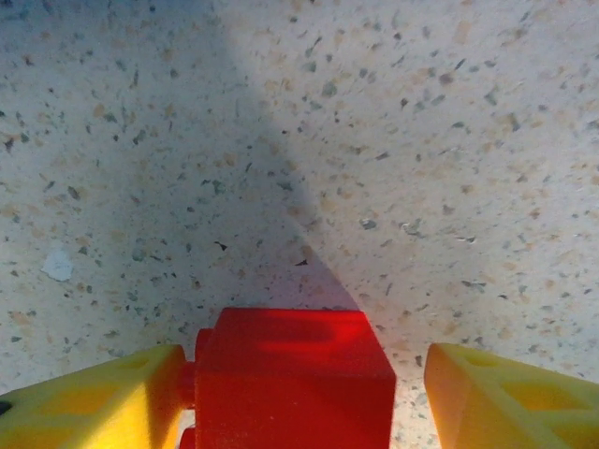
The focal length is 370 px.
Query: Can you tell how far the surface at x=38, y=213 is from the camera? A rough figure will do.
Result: Roughly 92 mm from the viewpoint.
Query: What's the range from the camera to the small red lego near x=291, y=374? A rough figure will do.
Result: About 69 mm.
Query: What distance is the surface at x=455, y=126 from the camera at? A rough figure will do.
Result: Estimated at 92 mm.
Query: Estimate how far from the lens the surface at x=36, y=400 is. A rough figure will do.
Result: Somewhere near 64 mm.
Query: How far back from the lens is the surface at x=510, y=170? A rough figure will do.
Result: Somewhere near 95 mm.
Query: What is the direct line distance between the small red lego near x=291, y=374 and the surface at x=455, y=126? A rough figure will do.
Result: I'd say 71 mm.
